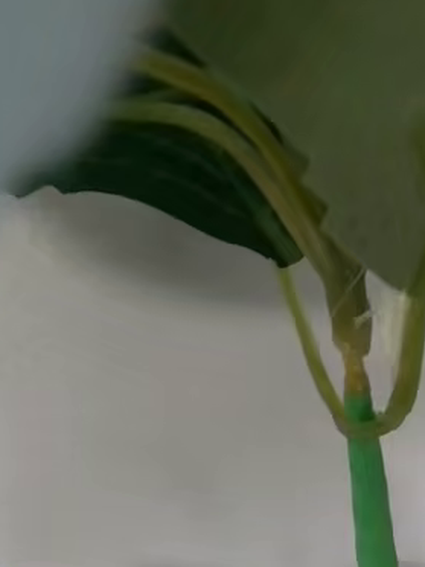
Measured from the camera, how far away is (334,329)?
0.109 meters

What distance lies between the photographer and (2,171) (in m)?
0.125

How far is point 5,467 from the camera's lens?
0.423 ft

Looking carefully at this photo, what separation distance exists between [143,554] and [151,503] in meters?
0.011

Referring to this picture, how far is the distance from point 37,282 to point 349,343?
6.4 centimetres

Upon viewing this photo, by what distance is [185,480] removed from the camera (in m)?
0.119

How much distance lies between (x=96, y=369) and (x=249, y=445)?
0.034m

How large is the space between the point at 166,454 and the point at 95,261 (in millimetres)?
41

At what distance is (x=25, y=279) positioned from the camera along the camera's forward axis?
4.87 inches

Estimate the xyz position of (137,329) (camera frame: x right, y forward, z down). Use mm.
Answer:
(-15, 118, 9)

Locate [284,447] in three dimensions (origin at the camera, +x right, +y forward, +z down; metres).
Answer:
(0.014, 0.113, 0.031)

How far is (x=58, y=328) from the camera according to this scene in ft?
0.403

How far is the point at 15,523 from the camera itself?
0.426ft

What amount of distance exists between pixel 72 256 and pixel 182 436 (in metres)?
0.042

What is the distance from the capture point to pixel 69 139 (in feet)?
0.385

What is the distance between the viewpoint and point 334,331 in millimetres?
109

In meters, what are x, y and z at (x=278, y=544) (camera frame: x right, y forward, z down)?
(0.013, 0.115, 0.051)

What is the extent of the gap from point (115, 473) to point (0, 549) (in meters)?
0.035
